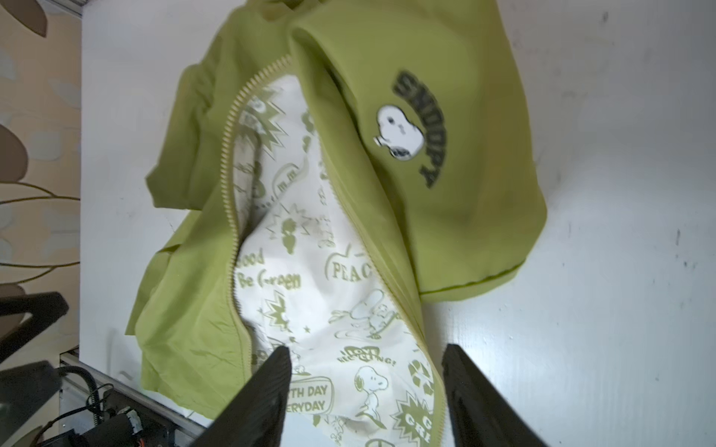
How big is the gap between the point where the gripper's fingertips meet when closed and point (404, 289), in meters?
0.087

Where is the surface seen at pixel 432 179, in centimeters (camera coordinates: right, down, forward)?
(4.3, -2.3, 16.3)

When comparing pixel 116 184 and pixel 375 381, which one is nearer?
pixel 375 381

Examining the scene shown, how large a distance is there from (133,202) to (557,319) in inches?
24.90

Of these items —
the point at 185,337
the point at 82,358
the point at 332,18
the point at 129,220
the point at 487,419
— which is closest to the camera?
the point at 487,419

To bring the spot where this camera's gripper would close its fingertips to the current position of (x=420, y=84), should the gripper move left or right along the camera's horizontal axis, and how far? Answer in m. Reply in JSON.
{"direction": "right", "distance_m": 0.030}

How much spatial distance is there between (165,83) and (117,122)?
156 millimetres

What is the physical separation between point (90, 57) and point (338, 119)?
0.708m

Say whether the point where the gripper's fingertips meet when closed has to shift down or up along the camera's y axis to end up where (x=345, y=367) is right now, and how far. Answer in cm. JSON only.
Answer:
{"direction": "down", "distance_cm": 9.5}

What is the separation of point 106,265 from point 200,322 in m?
0.404

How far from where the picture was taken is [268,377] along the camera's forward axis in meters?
0.075

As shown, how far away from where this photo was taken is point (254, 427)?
67 mm

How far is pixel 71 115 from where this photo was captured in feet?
1.868

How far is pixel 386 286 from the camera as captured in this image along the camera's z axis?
0.177 m

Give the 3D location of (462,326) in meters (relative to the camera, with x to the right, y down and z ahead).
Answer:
(0.086, 0.092, 0.227)

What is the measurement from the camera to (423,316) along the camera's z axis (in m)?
0.240

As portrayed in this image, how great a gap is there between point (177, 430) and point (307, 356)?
1.076 feet

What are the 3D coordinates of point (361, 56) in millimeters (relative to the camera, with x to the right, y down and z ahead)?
(-3, -81, 135)

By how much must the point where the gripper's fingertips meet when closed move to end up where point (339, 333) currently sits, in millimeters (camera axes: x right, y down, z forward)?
(-23, 44, 125)

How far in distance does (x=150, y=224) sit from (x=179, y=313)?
24.0cm

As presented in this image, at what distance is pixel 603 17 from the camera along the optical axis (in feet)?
0.619

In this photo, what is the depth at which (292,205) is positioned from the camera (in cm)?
21.4

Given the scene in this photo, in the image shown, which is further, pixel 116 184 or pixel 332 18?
pixel 116 184

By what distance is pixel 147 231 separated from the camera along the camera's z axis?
1.410ft

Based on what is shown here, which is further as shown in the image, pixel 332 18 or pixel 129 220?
pixel 129 220

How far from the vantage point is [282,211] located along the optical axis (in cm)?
21.5

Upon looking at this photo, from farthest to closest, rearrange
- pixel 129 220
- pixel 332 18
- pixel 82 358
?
1. pixel 82 358
2. pixel 129 220
3. pixel 332 18
